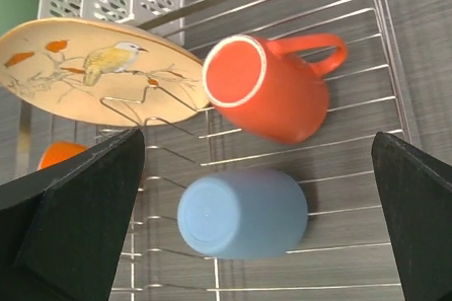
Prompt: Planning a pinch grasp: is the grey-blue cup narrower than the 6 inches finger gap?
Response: yes

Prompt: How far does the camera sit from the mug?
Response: Somewhere near 11.2 inches.

